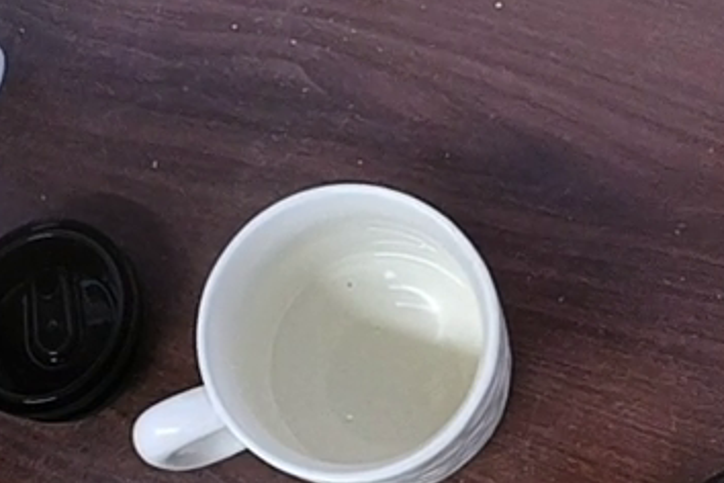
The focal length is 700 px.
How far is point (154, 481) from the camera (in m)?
0.274
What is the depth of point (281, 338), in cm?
25.7
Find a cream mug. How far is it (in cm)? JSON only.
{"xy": [352, 342], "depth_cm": 27.6}
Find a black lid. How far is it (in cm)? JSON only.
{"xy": [48, 305], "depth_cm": 28.1}
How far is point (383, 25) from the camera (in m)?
0.331
